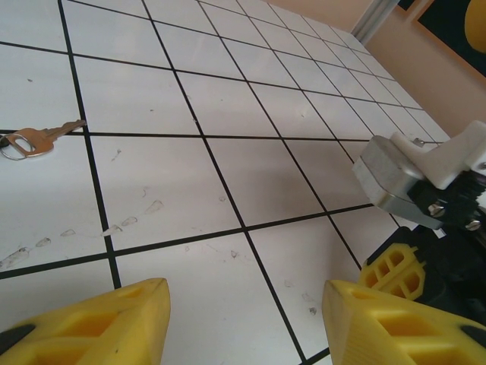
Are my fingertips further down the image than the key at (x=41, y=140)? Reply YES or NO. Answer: YES
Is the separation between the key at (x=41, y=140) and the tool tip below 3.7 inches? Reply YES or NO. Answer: NO
